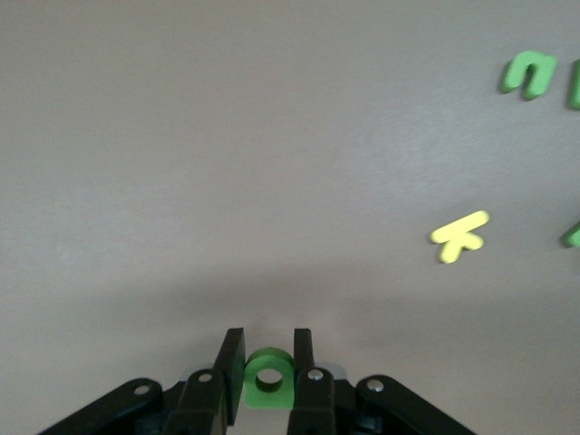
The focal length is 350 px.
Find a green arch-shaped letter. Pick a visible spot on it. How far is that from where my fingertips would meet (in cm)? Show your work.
Where the fingertips would meet: at (268, 346), depth ~ 16.4 cm
Green arch-shaped letter: at (538, 62), depth ~ 20.9 cm
Forward = object depth - fingertip depth = 20.9 - 16.4 = 4.5 cm
Right of the fingertips ~ 15.9 cm
Down from the fingertips ~ -15.4 cm
Total distance = sqrt(forward**2 + right**2 + down**2) = sqrt(4.5**2 + 15.9**2 + (-15.4)**2) = 22.6 cm
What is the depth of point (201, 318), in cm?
23.9
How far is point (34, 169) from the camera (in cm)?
25.5
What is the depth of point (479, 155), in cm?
21.9
